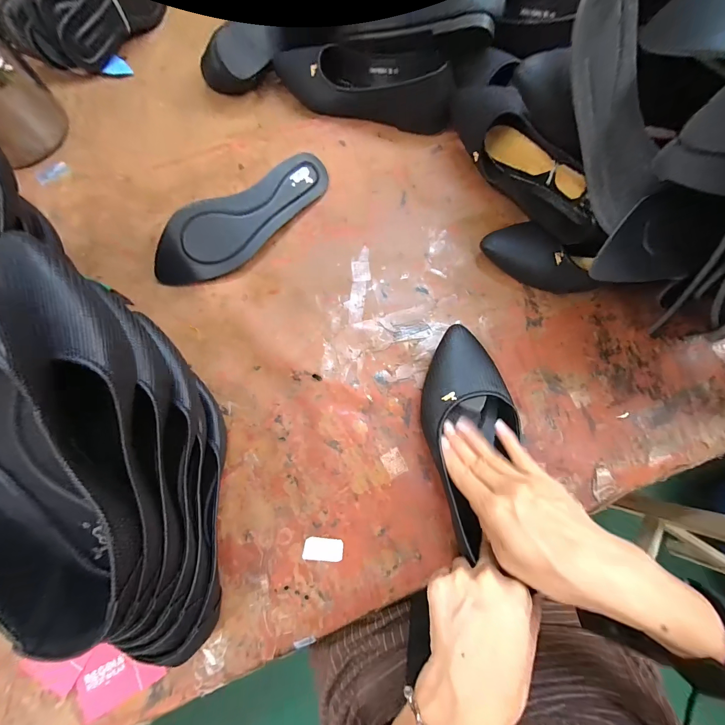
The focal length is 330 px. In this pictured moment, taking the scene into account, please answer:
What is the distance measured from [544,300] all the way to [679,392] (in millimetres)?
183

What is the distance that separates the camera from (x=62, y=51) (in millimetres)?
440

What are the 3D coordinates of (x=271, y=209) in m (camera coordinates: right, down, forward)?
(-0.114, -0.191, 0.406)

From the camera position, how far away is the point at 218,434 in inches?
13.22

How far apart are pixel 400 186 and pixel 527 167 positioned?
15.9 cm

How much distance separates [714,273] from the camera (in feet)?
1.00

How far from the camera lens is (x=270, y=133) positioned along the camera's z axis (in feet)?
1.52

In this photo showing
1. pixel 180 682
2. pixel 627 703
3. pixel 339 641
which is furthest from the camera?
pixel 339 641

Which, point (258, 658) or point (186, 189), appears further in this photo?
point (186, 189)

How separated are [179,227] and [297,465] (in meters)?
0.30

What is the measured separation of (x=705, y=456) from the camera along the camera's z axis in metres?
0.36

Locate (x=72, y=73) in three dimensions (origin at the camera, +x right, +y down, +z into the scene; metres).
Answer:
(-0.423, -0.421, 0.474)

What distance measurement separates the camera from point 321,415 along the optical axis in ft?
1.21

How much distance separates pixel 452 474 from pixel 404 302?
0.20 metres

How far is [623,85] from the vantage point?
28.1 centimetres

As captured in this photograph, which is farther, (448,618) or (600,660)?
(600,660)

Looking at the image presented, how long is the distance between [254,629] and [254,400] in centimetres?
22.4

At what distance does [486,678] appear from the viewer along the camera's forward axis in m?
0.22

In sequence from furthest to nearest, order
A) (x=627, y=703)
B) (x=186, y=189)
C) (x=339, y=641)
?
(x=186, y=189)
(x=339, y=641)
(x=627, y=703)

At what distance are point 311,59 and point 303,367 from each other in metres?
0.42

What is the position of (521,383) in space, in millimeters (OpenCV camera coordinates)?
(184, 25, 376)

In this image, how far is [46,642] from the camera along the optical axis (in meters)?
0.18

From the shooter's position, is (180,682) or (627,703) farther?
(180,682)
